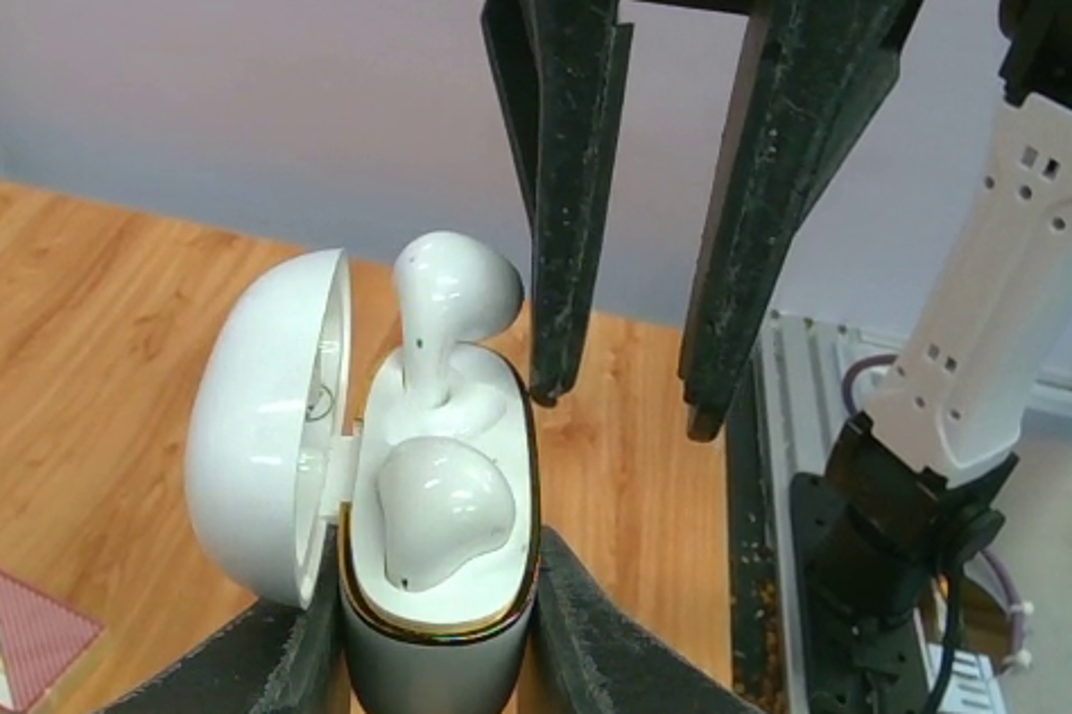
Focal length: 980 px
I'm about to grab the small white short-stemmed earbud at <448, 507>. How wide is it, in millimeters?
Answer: About 14 millimeters.
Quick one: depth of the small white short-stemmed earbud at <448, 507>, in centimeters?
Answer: About 10.6 centimeters.
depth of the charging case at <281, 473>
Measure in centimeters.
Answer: About 9.9 centimeters.
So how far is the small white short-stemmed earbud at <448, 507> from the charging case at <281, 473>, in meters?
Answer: About 0.019 meters.
